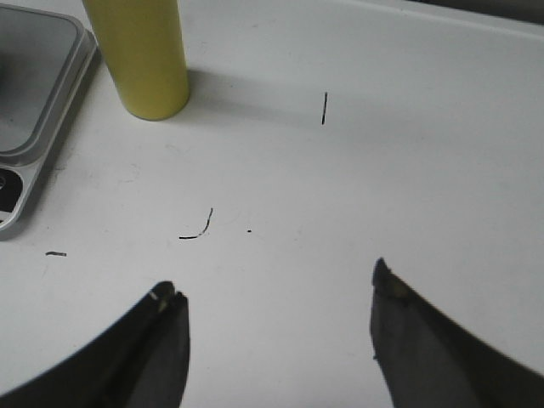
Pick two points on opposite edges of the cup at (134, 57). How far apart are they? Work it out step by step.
Actual size ≈ 5.9 cm
Edge pixels: (105, 62), (182, 51)
Size in pixels = sqrt((182 - 105)^2 + (62 - 51)^2) = 78 px
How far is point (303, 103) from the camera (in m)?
0.405
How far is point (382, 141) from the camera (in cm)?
39.4
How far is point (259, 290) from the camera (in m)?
0.324
